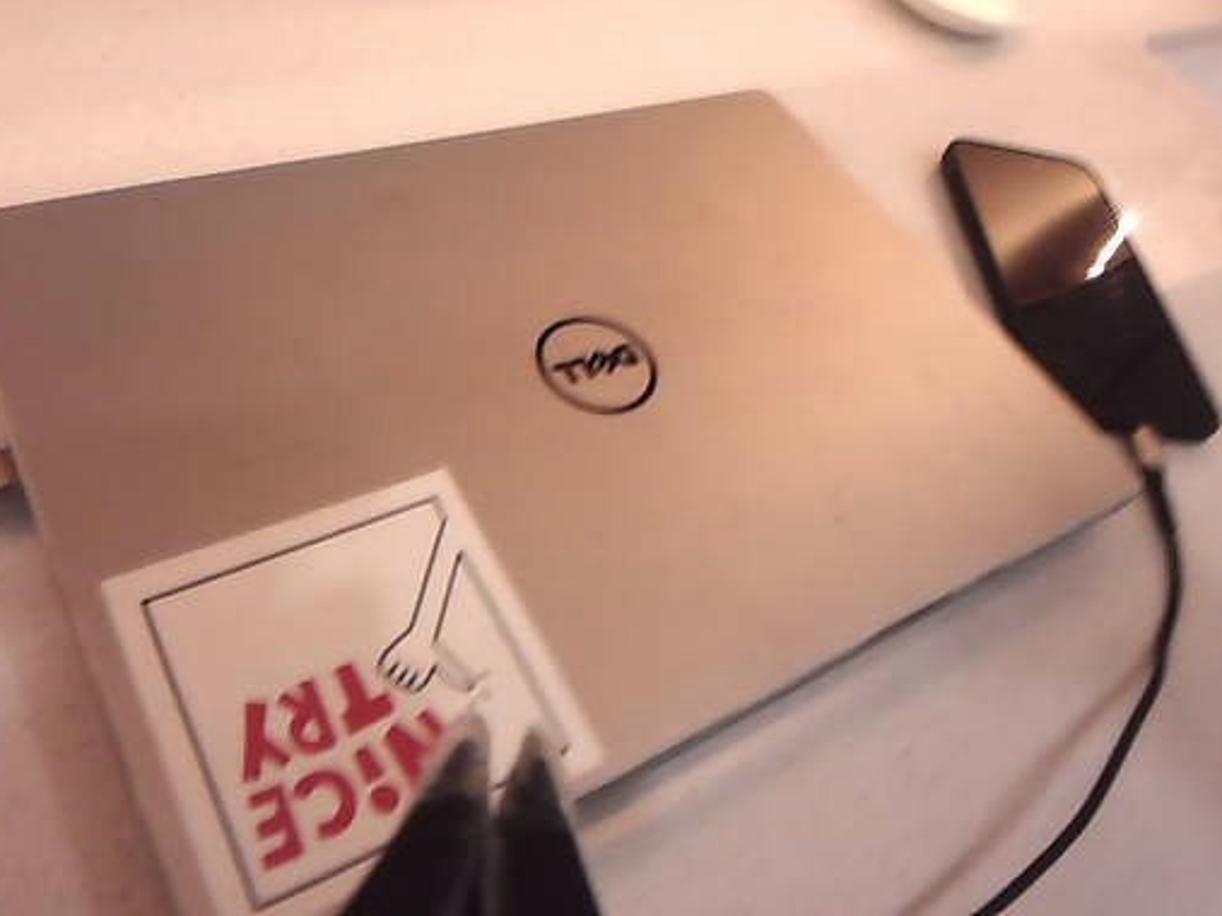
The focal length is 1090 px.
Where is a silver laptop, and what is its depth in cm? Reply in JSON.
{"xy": [731, 423], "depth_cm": 34.6}
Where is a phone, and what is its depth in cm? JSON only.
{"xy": [1073, 295], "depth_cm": 46.1}
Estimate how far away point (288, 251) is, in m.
0.343
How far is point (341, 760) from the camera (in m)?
0.247
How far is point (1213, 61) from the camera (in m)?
0.683
